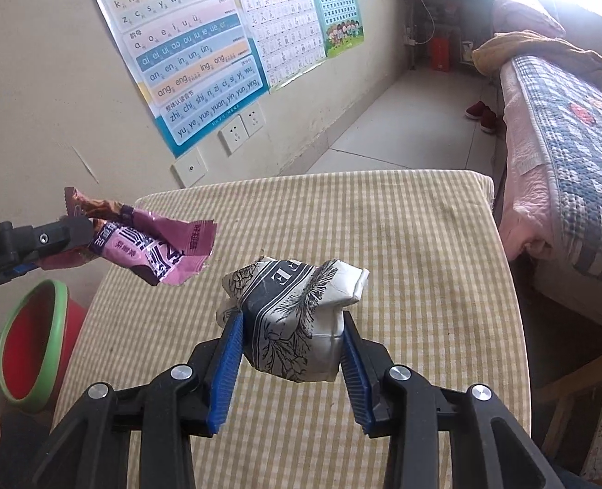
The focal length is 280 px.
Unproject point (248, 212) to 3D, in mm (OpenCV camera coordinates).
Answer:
(-70, -43, 372)

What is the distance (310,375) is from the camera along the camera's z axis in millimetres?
104

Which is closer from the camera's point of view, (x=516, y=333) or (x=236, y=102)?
(x=516, y=333)

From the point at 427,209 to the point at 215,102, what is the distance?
0.631 m

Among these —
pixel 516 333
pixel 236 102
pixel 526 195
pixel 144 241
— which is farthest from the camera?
pixel 236 102

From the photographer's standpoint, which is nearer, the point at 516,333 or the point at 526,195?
the point at 516,333

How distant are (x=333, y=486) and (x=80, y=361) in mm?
341

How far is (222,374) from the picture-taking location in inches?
3.05

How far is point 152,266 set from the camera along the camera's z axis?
162mm

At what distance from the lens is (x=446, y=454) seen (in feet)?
0.513

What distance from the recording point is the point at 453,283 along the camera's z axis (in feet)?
0.816

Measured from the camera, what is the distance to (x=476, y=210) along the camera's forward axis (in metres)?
0.295

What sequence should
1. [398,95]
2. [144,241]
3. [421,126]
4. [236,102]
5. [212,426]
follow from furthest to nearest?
[398,95]
[421,126]
[236,102]
[144,241]
[212,426]

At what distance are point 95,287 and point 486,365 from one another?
0.767 m

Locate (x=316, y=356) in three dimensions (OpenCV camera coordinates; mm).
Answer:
(6, 42, 100)

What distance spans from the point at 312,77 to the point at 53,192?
0.955 metres

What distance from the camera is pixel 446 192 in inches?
12.71

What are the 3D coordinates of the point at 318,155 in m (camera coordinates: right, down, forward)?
(0.078, -0.382, 1.176)

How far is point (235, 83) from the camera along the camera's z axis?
706 millimetres

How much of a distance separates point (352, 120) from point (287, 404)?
1359mm

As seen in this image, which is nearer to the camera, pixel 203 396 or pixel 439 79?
pixel 203 396

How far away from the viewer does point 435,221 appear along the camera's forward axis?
30.1 centimetres

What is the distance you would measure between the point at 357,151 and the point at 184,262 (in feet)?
3.676
